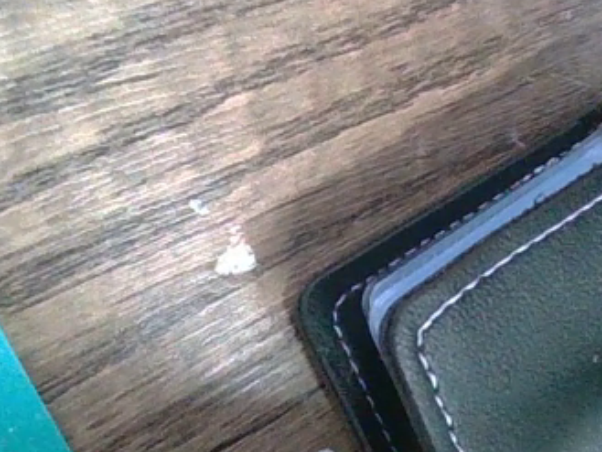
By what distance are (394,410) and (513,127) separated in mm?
49

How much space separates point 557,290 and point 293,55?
4.5 cm

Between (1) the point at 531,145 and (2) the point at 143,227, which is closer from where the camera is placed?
(2) the point at 143,227

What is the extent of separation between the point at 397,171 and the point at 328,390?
3.2cm

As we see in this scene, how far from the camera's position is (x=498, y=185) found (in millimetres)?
107

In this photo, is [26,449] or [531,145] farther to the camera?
[531,145]

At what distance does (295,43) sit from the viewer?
9.5cm

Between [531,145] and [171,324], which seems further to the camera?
[531,145]

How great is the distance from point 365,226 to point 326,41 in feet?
0.08

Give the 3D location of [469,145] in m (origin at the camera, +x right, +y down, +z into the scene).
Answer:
(0.026, -0.012, 0.108)

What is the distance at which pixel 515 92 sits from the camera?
112 mm

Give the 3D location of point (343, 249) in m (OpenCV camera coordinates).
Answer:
(0.006, 0.003, 0.099)

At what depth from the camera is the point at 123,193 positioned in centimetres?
8.6

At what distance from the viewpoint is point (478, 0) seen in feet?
0.35

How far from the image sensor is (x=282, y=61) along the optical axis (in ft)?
0.31

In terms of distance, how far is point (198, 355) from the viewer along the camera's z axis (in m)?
0.09

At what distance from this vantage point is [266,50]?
9.3cm

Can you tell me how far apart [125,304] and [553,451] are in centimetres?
5.9

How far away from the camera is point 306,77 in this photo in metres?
0.10

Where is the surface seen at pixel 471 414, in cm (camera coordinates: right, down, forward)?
(2.1, 2.3, 8.4)

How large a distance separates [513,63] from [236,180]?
4.9cm
